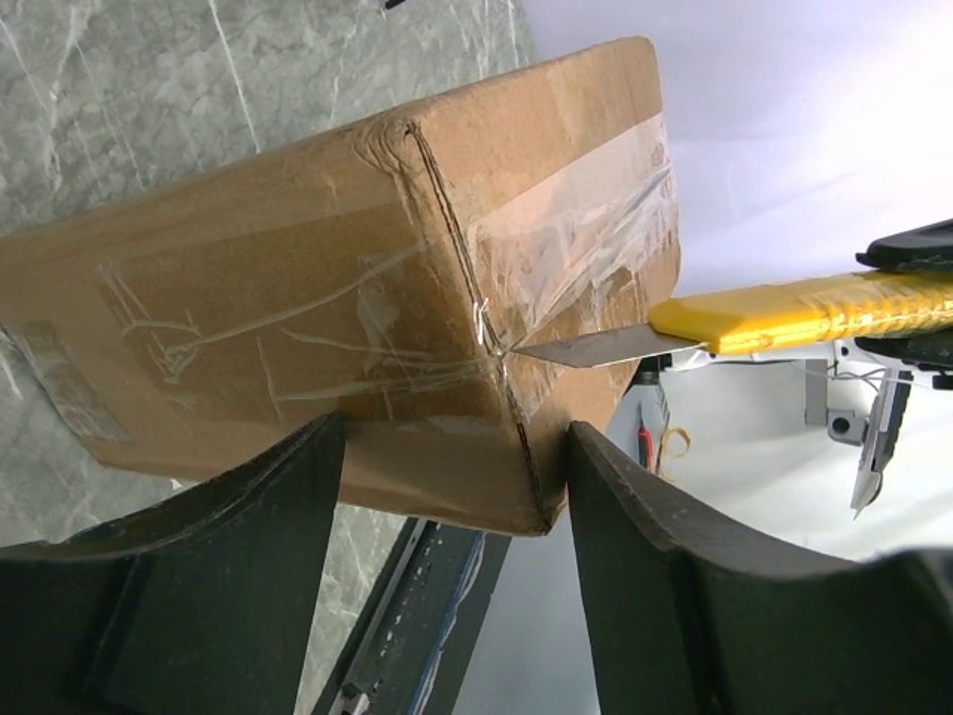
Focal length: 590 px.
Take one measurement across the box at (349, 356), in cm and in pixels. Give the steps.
True size ≈ 25.7 cm
Opposite edges: (80, 438), (677, 257)
Size in the image = √((677 - 80)² + (438 - 257)²) = 624 px
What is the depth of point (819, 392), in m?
0.889
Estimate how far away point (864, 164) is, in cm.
66.9
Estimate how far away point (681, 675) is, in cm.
6.6
